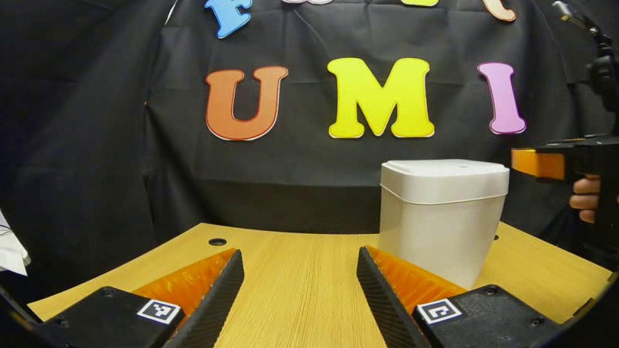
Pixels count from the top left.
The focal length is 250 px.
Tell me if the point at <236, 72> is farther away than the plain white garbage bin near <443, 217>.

yes

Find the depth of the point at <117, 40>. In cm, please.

roughly 64.0cm

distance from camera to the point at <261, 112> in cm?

roughly 84.0cm

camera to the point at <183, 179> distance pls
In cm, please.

roughly 90.1cm

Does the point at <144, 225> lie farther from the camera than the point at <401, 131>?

yes

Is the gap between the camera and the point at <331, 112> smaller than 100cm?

yes

